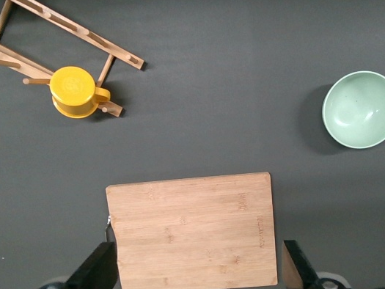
Relative to the gripper, how far over to the left or right is the board at pixel column 193, row 230? Roughly is fine. Write numbers in words.
Left by four centimetres.
Is the board at pixel column 193, row 230 still farther away than 80 centimetres along the line the tool tip is pointing?
No.
